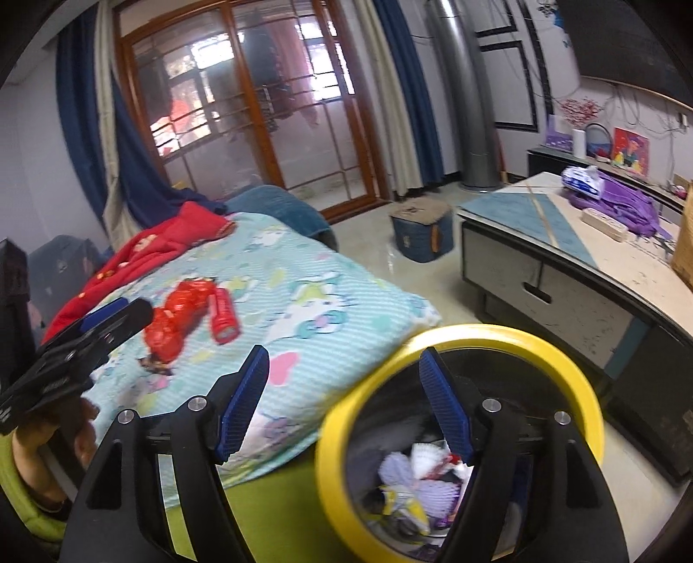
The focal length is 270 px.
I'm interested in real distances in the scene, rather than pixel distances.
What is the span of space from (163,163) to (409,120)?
1.863 meters

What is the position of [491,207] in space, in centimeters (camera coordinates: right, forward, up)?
(45.9, 71.6, 24.1)

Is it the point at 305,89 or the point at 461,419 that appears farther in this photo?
the point at 305,89

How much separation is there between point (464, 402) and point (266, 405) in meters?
0.177

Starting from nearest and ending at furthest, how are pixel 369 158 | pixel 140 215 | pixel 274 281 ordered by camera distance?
pixel 274 281 → pixel 140 215 → pixel 369 158

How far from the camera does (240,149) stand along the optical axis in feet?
5.431

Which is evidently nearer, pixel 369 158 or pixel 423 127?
pixel 423 127

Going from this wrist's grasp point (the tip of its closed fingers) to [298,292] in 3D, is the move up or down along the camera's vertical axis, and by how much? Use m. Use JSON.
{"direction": "up", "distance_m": 0.027}

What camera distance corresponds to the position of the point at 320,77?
5.312ft

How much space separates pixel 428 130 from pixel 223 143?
1567 millimetres

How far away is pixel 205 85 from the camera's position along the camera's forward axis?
1.309 m

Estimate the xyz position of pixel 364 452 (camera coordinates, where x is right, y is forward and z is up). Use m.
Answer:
(0.024, 0.271, -0.200)

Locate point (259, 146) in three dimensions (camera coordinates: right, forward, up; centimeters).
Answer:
(-61.9, 167.7, 100.4)

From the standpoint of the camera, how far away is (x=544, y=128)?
1.374 metres

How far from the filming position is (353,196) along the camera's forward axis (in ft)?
7.288

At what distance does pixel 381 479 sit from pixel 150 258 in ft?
2.402

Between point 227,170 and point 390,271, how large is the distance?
1376 millimetres

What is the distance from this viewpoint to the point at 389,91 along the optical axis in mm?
1568

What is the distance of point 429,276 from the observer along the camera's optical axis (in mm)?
1220

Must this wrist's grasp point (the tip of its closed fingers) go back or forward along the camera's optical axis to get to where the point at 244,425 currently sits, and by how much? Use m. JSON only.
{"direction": "back", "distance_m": 0.048}

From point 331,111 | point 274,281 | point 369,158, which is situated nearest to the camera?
point 274,281

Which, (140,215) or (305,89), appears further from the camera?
(305,89)

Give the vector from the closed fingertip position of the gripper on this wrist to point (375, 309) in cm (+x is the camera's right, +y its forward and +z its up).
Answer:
(3.1, 13.9, 1.1)

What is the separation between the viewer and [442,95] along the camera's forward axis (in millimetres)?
1785

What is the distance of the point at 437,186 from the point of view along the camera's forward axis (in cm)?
220.4

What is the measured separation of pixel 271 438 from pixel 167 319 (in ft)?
0.649

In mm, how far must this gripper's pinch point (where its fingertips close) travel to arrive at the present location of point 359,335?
115
